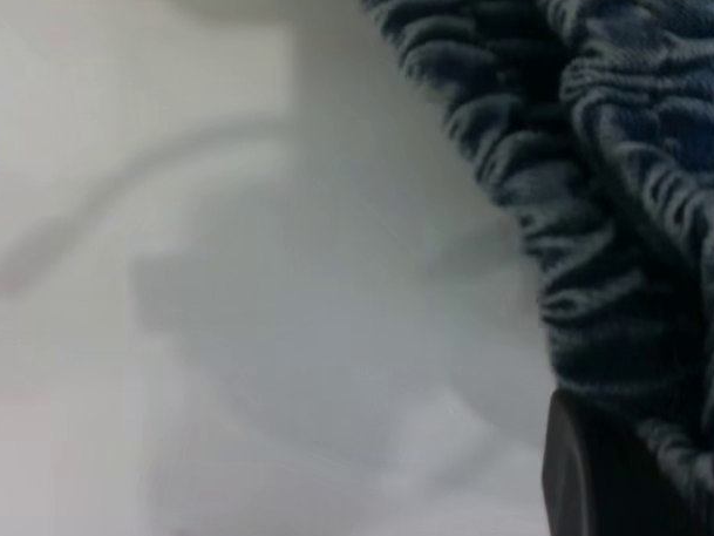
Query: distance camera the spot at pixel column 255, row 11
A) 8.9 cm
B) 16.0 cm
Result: B) 16.0 cm
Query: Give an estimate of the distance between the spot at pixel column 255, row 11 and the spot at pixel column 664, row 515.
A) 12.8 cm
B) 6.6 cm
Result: A) 12.8 cm
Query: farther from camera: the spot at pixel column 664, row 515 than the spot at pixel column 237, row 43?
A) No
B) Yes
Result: A) No
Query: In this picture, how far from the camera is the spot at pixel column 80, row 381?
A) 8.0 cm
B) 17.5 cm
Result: B) 17.5 cm
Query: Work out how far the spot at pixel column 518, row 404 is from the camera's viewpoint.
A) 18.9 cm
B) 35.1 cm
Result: A) 18.9 cm
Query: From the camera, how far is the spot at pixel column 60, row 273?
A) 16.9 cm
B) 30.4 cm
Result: A) 16.9 cm
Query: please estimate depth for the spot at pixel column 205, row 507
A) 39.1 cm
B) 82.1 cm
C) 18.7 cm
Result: C) 18.7 cm
